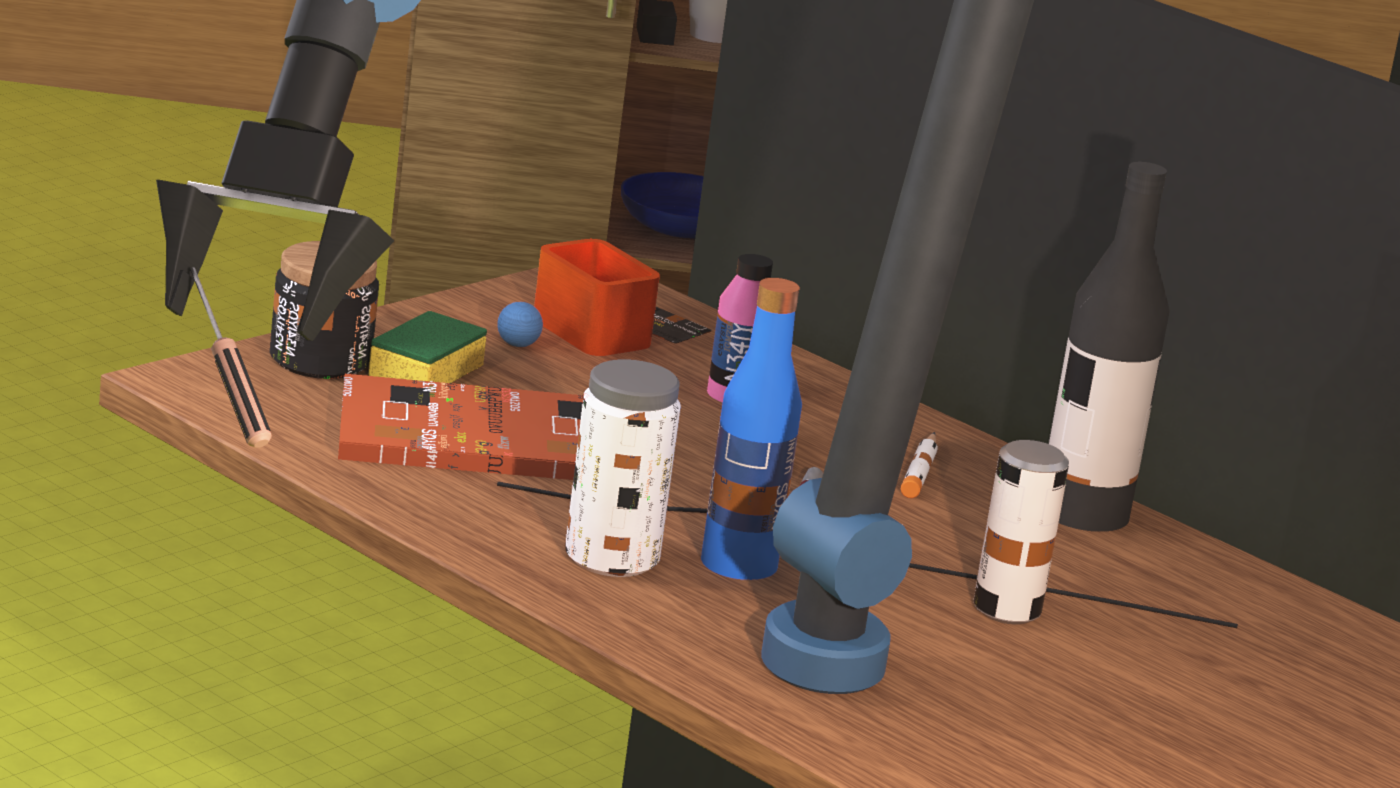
### Tell me how far into the scene the sponge at <428, 349> sits, measured from the camera. No need to be exact. Answer in a sentence.
It's roughly 2.9 m from the lens.

### How far does the camera sit from the surface at <929, 218>? No need to be exact. Tell me briefly.
Roughly 2.3 m from the viewpoint.

### How far into the scene is the ball at <520, 324>, counting from the camera? No need to be exact. Tell me briefly.
Approximately 3.0 m.

### Next, the distance between the ball at <520, 324> and the jar at <340, 332>. No need to be exact. Tell me briefly.
About 0.2 m apart.

### How far from the camera would you say the jar at <340, 332> is? No need to be exact. Tell me briefly.
About 2.8 m from the camera.

### Distance of the book at <459, 427> from the lens? No need to be exact. Tell me briefly.
Estimated at 2.8 m.

### What depth would a depth sensor at the camera report for the surface at <1369, 671>? No need to be exact. Tell me briefly.
Roughly 2.6 m from the viewpoint.

### From where this photo was taken, how far away is the surface at <1249, 231>? No need to be exact. Answer in a sentence.
The surface at <1249, 231> sits about 2.9 m away.

